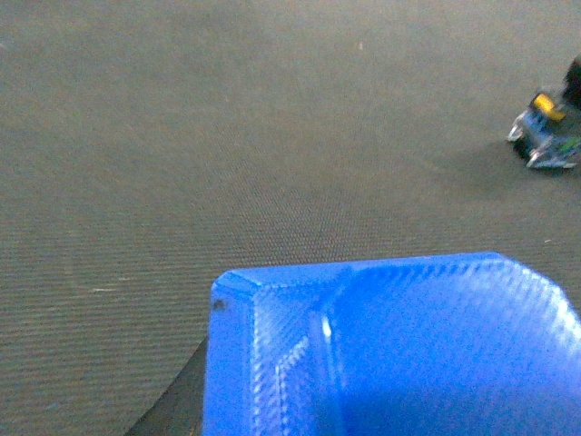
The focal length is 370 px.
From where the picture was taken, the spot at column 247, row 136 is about 242mm away.
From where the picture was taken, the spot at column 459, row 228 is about 201mm away.
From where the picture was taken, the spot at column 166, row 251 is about 179mm away.
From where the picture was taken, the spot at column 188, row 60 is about 306mm away.
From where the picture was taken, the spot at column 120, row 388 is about 138mm away.
